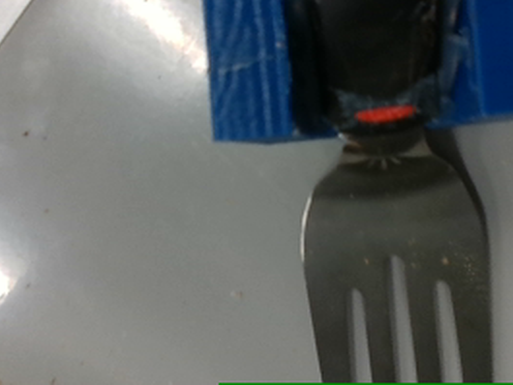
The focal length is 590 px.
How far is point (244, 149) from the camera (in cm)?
13.7
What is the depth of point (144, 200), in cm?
14.3
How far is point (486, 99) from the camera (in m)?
0.082
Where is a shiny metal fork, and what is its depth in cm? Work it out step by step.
Location: (393, 200)
Edge pixels: (304, 260), (486, 255)
Apparent size = sqrt((486 - 304)^2 + (260 - 255)^2) = 182 px
Actual size ≈ 4.3 cm
Distance = focal length * actual size / apparent size = 590 * 4.3 / 182 = 13.9 cm
